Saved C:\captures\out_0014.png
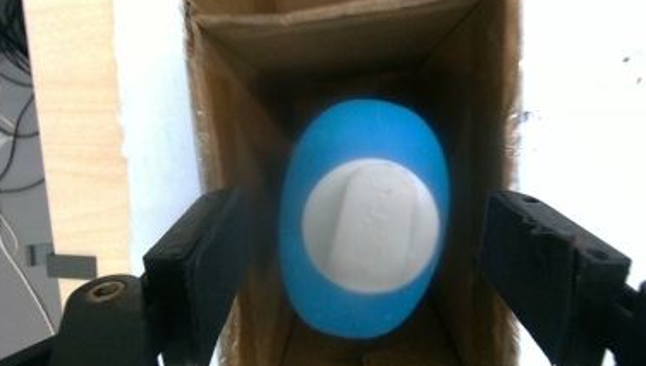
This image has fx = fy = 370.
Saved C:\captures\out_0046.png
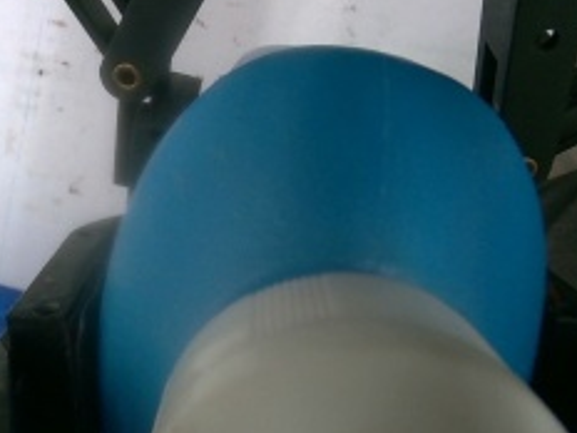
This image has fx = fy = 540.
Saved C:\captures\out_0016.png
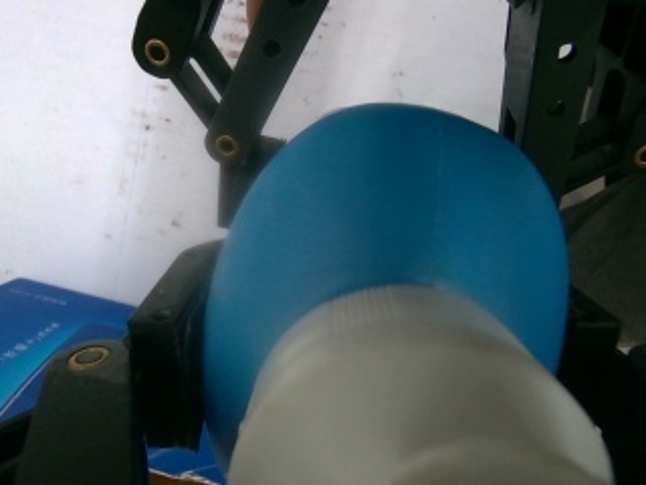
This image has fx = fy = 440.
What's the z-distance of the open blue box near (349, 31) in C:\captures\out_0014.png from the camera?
around 0.135 m

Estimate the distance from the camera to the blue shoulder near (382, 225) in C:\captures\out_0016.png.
around 0.070 m

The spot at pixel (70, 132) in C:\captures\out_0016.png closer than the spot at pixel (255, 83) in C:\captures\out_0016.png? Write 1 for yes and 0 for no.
0

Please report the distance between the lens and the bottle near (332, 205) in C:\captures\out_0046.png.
around 0.067 m

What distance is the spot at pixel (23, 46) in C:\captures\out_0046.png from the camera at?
around 0.317 m

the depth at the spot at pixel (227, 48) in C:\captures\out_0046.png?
around 0.325 m

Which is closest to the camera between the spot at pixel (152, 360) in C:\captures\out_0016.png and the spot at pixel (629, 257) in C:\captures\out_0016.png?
the spot at pixel (152, 360) in C:\captures\out_0016.png

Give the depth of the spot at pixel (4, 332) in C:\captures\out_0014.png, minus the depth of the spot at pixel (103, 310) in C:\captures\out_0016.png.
0.735 m

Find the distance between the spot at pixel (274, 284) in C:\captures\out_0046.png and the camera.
around 0.063 m

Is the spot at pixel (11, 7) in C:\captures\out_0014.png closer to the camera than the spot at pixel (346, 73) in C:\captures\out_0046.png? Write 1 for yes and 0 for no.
0

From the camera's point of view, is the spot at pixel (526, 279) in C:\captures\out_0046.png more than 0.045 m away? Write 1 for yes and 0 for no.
1

